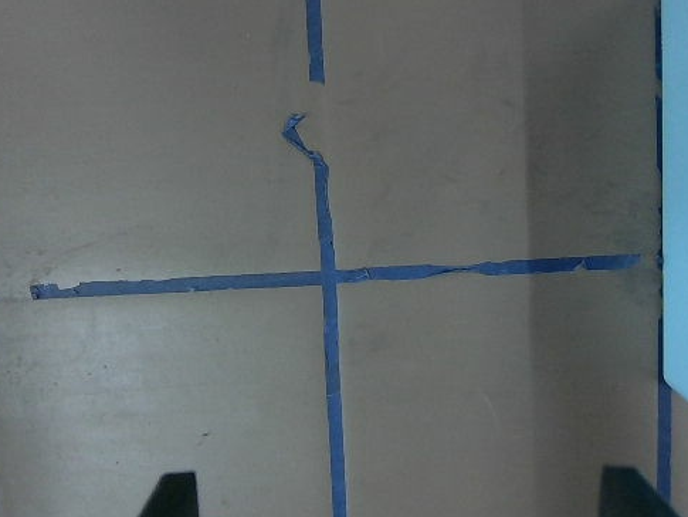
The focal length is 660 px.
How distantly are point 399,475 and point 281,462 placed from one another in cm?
8.7

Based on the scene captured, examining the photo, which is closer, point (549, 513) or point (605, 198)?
point (605, 198)

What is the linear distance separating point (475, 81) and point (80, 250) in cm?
30.0

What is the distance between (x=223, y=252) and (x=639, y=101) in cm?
30.8

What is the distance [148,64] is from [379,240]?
0.656 feet

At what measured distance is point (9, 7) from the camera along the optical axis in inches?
17.42

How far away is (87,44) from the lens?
44.6cm

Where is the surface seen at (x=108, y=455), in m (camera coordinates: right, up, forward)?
(-0.171, -0.143, 0.483)

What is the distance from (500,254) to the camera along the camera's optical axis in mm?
463

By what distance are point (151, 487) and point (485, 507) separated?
9.69 inches

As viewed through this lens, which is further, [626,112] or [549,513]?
[549,513]

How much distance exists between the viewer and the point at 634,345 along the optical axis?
18.55 inches

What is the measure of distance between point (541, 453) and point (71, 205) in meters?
0.380

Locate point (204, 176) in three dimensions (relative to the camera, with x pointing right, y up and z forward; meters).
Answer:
(-0.097, 0.057, 0.457)

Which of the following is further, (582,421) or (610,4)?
(582,421)

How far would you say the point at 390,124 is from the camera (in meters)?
0.452

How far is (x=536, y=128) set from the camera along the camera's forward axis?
452 millimetres

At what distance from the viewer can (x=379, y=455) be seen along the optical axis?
0.482 metres

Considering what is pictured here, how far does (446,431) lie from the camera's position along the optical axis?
47.9cm

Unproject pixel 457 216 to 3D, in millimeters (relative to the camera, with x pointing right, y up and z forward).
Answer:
(80, 29, 460)

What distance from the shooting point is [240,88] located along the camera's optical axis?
0.449 meters
